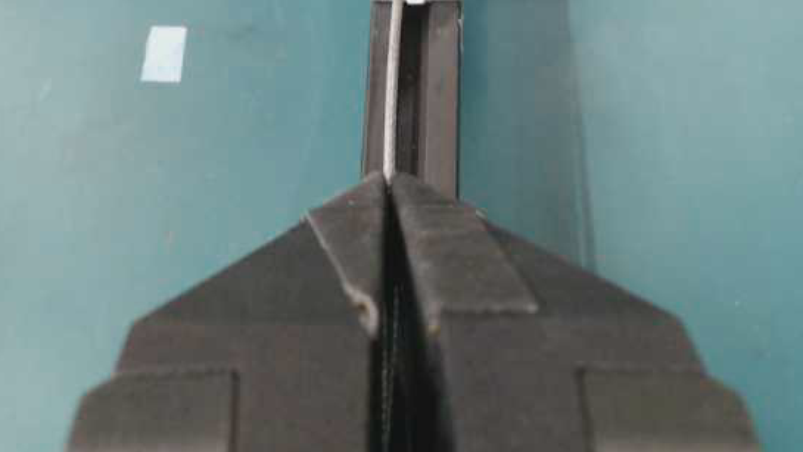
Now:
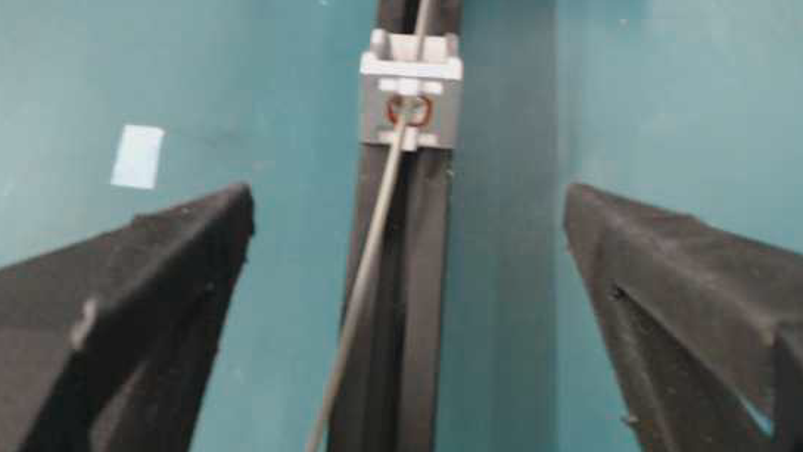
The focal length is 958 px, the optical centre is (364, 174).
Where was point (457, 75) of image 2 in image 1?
out of view
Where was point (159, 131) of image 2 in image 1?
[183, 29]
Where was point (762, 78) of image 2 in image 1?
out of view
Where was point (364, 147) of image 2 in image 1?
[376, 5]
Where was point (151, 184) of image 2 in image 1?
[178, 77]
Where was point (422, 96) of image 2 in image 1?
out of view
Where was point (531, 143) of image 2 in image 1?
[542, 13]
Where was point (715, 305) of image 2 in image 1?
on the gripper
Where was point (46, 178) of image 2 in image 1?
[79, 81]
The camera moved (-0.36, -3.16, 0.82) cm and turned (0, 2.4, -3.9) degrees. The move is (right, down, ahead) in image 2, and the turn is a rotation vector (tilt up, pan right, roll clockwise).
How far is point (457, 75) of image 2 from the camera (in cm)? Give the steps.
Same point in image 1: out of view, so can't triangulate
Depth: about 17.9 cm
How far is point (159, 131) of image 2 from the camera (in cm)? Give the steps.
Same point in image 1: (183, 29)
Lens distortion: small
With the camera's turn undone = (183, 29) rotated by (0, -2.4, 3.9) degrees = (152, 14)
Parallax in y = 14 - 131 = -117 px
Pixels from centre = 14 - 174 = -160 px
Depth = (focal length * move down - pixels from centre * move ahead) / parallax = (958 * (-3.16) - (-160) * 0.82) / (-117) = (-3027.28 - (-131.2)) / (-117) = -2896.08 / (-117) = 24.8 cm
